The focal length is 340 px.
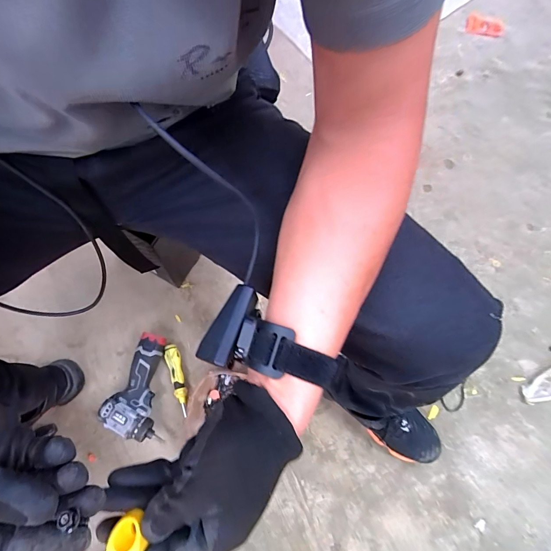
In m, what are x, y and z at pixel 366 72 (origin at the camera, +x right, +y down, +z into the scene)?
(0.053, -0.124, 0.231)

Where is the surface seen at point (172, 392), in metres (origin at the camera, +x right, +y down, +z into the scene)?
(-0.223, 0.251, 0.686)

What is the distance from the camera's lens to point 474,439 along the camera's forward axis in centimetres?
72.1

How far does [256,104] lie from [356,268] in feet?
0.810

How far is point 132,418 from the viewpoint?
0.610 m

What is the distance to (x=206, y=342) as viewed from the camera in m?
0.268

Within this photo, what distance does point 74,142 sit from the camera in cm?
25.4

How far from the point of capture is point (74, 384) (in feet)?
2.065

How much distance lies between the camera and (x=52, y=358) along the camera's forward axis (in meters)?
0.678

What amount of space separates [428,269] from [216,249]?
0.205 meters

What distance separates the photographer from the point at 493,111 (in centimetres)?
109.5

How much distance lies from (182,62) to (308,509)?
743mm

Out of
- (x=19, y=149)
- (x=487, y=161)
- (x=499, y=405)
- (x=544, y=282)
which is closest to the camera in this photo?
(x=19, y=149)

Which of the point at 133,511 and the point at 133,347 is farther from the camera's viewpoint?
the point at 133,347

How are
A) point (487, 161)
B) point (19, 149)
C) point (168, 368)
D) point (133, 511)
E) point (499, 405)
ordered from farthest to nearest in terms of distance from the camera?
1. point (487, 161)
2. point (499, 405)
3. point (168, 368)
4. point (19, 149)
5. point (133, 511)

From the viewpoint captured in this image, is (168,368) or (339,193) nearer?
(339,193)

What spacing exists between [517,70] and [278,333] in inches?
49.57

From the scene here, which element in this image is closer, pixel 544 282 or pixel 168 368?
pixel 168 368

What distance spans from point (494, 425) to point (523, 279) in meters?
0.354

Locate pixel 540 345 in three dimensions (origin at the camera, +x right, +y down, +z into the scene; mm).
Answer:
(566, 158, 809)

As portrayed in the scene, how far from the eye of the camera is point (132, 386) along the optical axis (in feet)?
2.077

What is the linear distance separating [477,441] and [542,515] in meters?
0.172

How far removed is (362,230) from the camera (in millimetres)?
240
